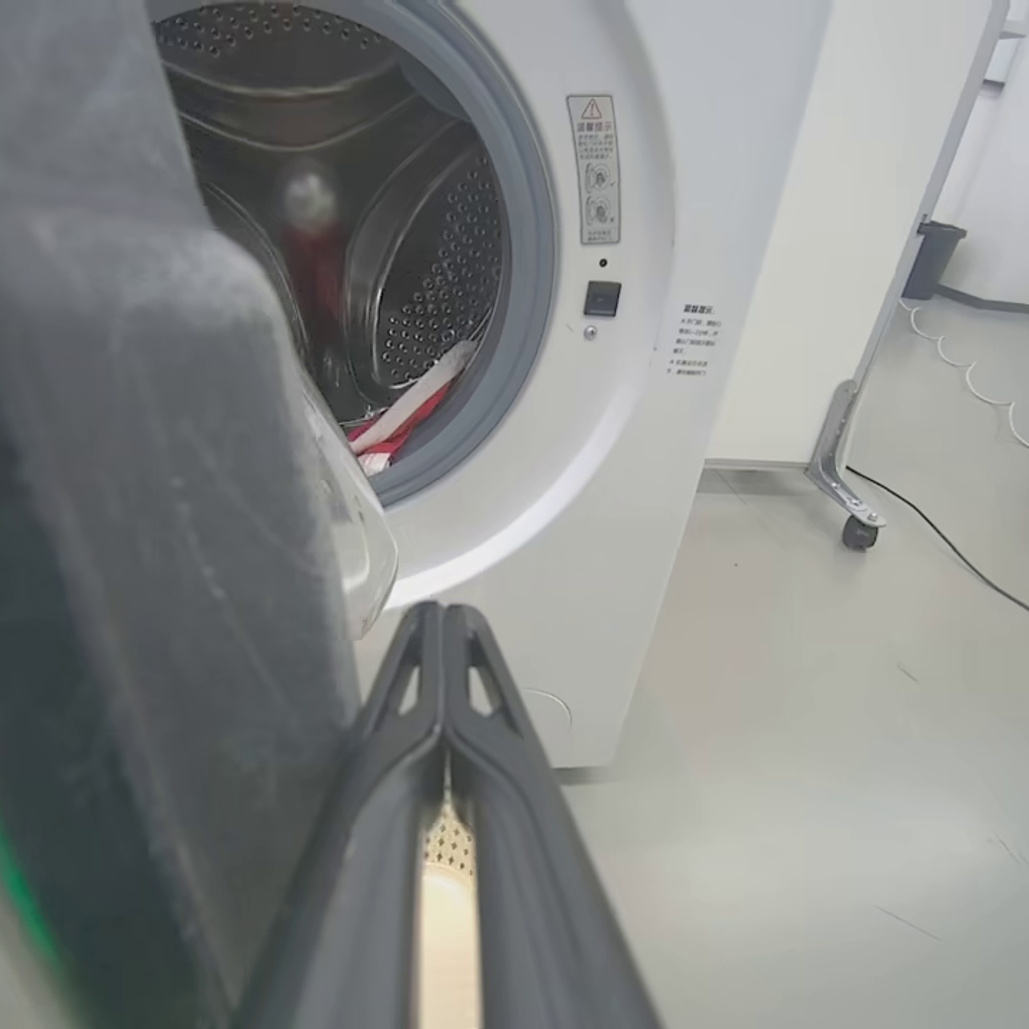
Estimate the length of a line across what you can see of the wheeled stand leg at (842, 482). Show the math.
True span: about 22.0 cm
Edges: (829, 410), (855, 549)
Span in pixels = sqrt((855 - 829)^2 + (549 - 410)^2) = 141 px
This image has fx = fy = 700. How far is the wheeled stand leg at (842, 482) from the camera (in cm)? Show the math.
Distance from the camera = focal length * true span / span in pixels = 700 * 22.0 / 141 = 109.2 cm
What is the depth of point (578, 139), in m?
0.36
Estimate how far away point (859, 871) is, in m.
0.58
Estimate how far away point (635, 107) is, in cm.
34.8
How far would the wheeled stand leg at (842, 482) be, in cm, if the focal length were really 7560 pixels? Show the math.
Distance from the camera = focal length * true span / span in pixels = 7560 * 22.0 / 141 = 1179.6 cm
